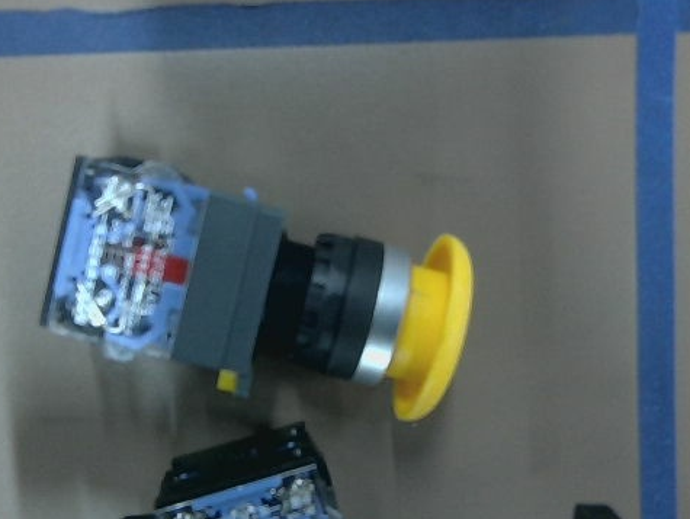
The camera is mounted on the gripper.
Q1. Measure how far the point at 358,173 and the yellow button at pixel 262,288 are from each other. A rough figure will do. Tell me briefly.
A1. Approximately 45 millimetres.

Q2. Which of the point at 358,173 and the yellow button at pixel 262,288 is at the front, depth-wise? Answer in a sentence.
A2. The yellow button at pixel 262,288 is nearer.

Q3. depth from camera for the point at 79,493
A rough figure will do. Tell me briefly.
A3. Roughly 152 millimetres from the viewpoint.

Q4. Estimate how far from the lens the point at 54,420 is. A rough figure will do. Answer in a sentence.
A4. The depth is 150 millimetres.

